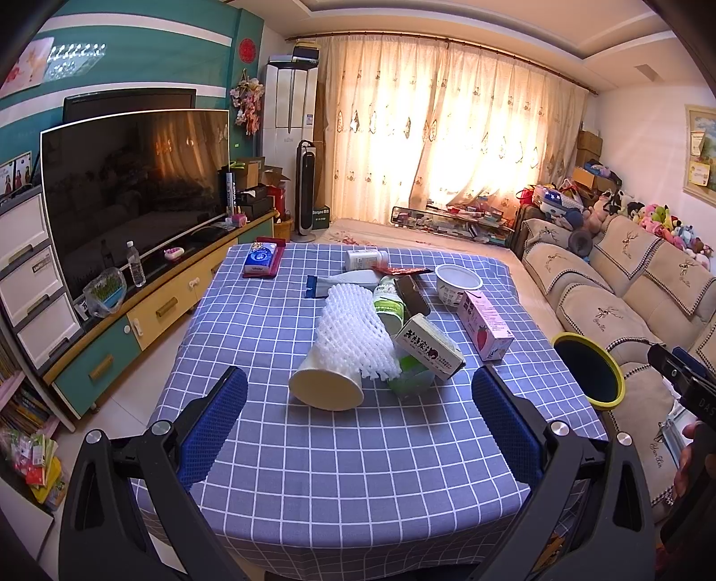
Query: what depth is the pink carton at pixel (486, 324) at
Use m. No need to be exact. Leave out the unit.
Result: 0.37
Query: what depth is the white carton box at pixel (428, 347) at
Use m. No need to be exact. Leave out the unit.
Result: 0.28
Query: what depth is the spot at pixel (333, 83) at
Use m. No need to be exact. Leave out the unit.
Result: 2.31
